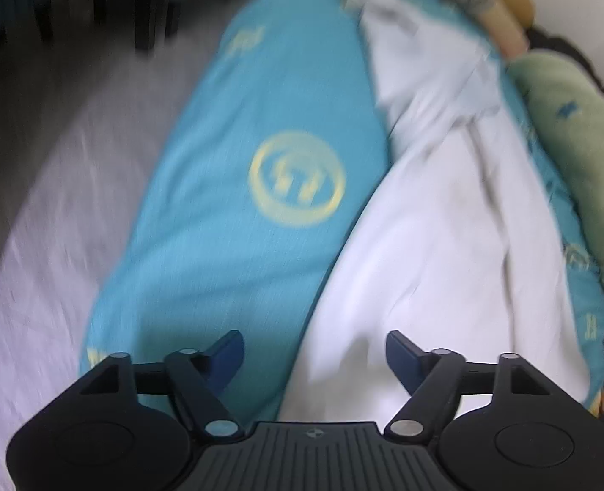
Q1. which of the spot at pixel x=222, y=152 and the spot at pixel x=325, y=33 does the camera see from farther away
Tell me briefly.
A1. Probably the spot at pixel x=325, y=33.

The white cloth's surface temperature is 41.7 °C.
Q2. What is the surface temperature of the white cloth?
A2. 41.7 °C

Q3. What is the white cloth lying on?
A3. The teal sheet

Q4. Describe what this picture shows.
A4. A black robot gripper is held above a bed with a teal sheet that has yellow designs on it, with a long piece of white cloth lying on top.

Q5. Depth to the teal sheet seen at x=245, y=135, please. Tell me briefly.
A5. 243 millimetres or so.

Q6. Is the spot at pixel x=194, y=189 nearer than 100 millimetres to the camera or not? Reply YES or NO.
A6. NO.

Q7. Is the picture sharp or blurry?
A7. The picture is rather blurry, especially toward the top.

Q8. How far is the spot at pixel x=378, y=161 from where the picture was taken? Tell me briefly.
A8. Depth: 273 millimetres.

